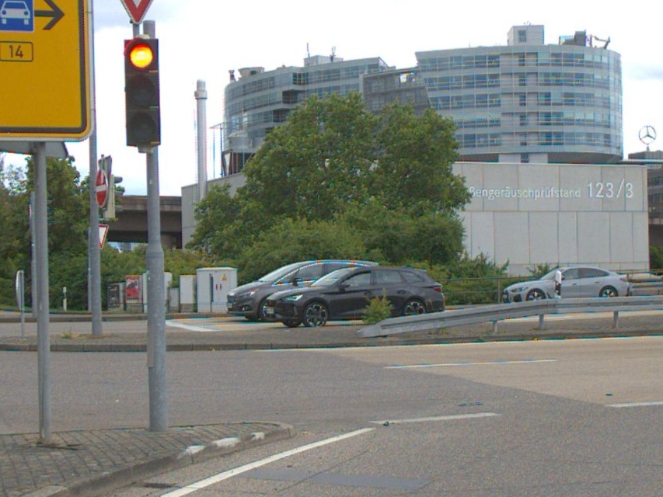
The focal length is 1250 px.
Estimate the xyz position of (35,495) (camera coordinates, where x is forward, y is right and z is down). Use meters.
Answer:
(7.52, -1.79, 1.42)

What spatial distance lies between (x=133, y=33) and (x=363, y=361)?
1027 centimetres

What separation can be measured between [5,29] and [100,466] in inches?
140

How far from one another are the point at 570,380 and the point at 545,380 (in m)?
0.34

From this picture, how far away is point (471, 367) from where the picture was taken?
19.4 m

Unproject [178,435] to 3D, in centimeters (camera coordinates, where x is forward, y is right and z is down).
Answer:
(1080, -133, 154)

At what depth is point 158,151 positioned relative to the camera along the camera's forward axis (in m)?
11.1

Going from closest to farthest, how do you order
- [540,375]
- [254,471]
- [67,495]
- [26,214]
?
[67,495]
[254,471]
[540,375]
[26,214]

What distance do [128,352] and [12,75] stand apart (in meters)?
13.4

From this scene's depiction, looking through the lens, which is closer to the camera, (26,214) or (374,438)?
(374,438)

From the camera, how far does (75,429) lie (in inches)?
484

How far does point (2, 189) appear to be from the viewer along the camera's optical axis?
63923mm

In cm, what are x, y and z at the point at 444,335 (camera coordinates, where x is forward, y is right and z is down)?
(2571, 230, 169)

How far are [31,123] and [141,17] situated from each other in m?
1.72

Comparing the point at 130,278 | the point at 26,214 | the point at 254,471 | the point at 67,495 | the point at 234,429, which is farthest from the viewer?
the point at 26,214

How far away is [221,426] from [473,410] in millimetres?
3224

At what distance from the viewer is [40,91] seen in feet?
33.1

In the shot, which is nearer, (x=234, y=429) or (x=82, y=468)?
(x=82, y=468)

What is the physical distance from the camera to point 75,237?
2234 inches

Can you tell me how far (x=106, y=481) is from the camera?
325 inches

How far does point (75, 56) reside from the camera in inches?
402

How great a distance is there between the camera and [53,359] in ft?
69.5

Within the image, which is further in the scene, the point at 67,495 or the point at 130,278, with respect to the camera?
the point at 130,278
